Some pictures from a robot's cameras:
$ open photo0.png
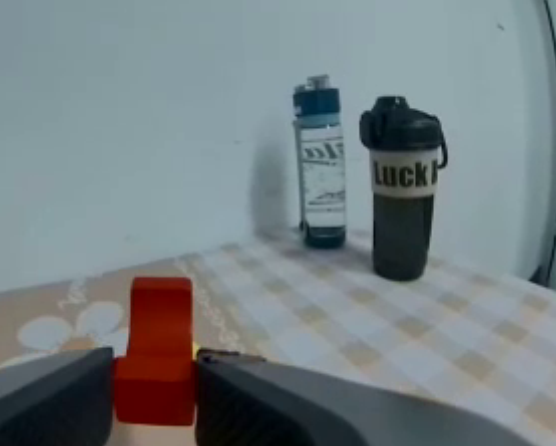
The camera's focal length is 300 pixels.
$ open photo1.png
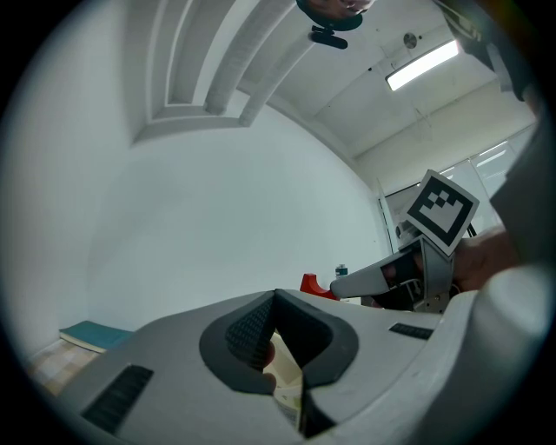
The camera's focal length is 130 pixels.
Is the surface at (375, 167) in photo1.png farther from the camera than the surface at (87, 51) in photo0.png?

Yes

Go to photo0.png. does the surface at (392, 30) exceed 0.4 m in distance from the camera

Yes

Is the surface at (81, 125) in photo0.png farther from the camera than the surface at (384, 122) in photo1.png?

No

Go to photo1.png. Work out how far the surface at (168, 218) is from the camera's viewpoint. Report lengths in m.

0.387 m

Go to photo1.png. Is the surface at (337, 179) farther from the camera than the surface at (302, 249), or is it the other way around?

The surface at (337, 179)

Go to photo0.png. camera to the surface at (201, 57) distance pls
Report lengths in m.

0.462 m

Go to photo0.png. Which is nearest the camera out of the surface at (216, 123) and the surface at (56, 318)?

The surface at (56, 318)

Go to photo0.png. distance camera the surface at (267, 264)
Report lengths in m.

0.471 m

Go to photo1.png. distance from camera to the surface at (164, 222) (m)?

0.377 m

